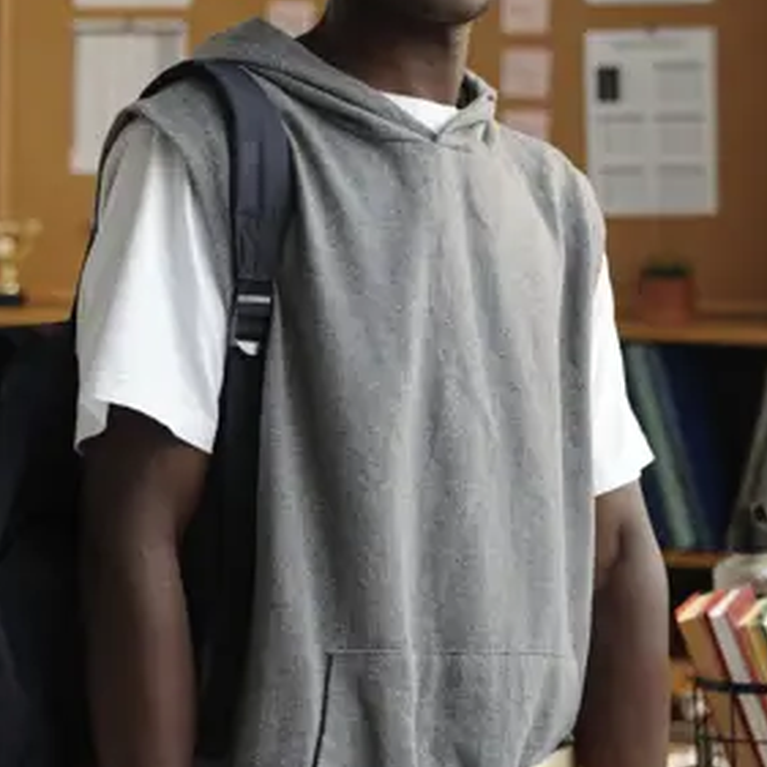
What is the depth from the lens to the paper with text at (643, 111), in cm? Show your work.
Opposite edges: (651, 28), (651, 219)
Actual size across the line of sight ≈ 35.4 cm
Size in the image = 219 - 28 = 191 px
Focal length ≈ 2290 px
Distance from the camera = focal length × actual size / size in the image = 2290 × 35.4 / 191 = 424.4 cm
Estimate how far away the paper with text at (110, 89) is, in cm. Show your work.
Opposite edges: (85, 19), (85, 177)
Actual size across the line of sight ≈ 30.8 cm
Size in the image = 177 - 19 = 158 px
Distance from the camera = focal length × actual size / size in the image = 2290 × 30.8 / 158 = 446.4 cm
